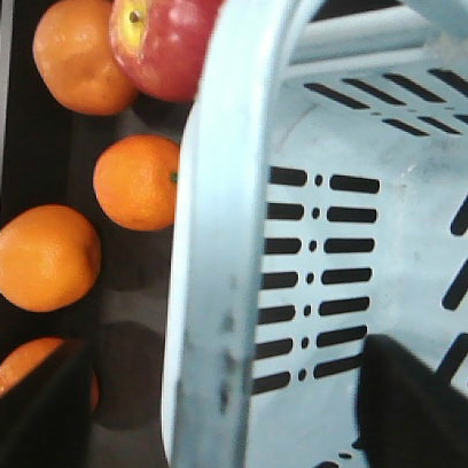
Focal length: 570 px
A vertical line sweeps across the photo from right to left. Which does it reach last, the orange located at column 45, row 257 or the dark red apple?
the orange
Scanning this photo from top to bottom, which of the orange located at column 45, row 257 or the dark red apple do you reach last?
the orange
Viewing this photo the right way up, on which side of the orange located at column 45, row 257 does the dark red apple appear: right or left?
right
